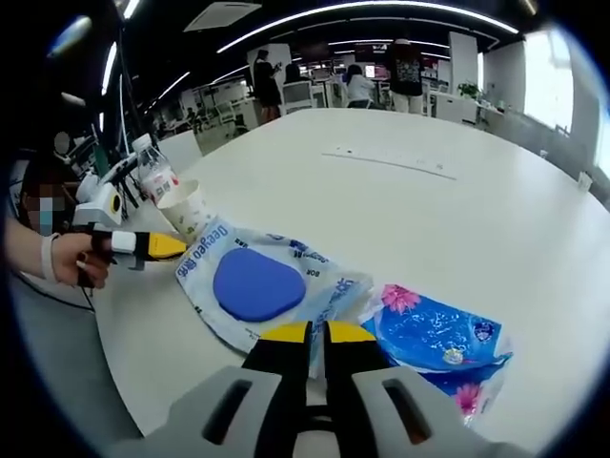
How far off is point (221, 173) from whoever took this picture?
Answer: around 44.8 centimetres
Next: point (182, 87) or point (213, 206), which is closer to the camera?
Answer: point (213, 206)
Which sits in front relative to the camera, point (234, 257) or point (361, 371)?
Answer: point (361, 371)
Tell me whether point (323, 192) is closer to the camera than point (166, 118). Answer yes or no.
Answer: yes
From point (323, 192), how far is point (182, 87)?
Answer: around 599.2 centimetres
